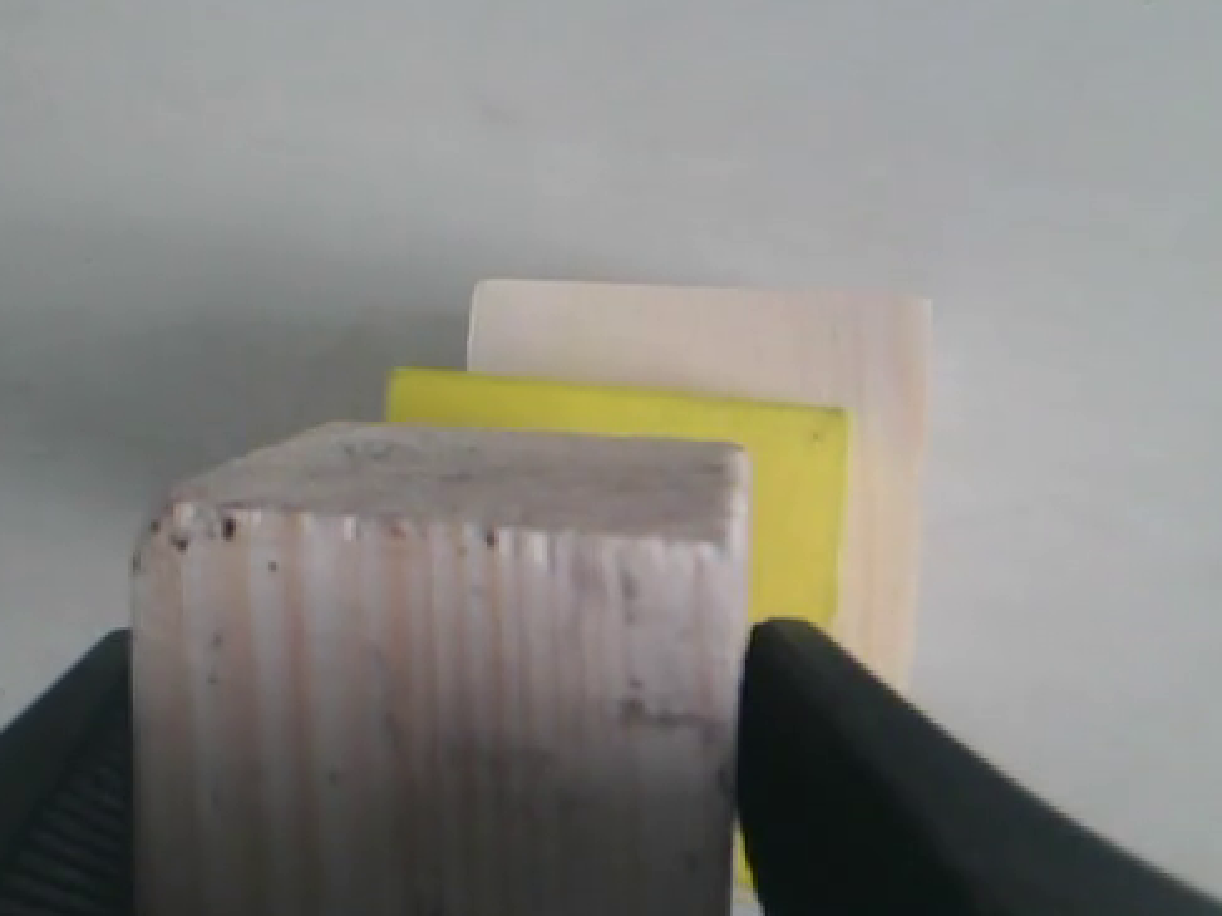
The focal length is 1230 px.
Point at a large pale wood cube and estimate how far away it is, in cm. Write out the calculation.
Pixel: (437, 653)
Endpoints: (136, 725), (733, 725)
Span in pixels = 733 - 136 = 597 px
Real span: about 4.8 cm
Distance = focal length * real span / span in pixels = 1230 * 4.8 / 597 = 9.9 cm
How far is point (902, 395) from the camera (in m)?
0.205
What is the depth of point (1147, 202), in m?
0.269
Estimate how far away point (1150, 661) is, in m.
0.264
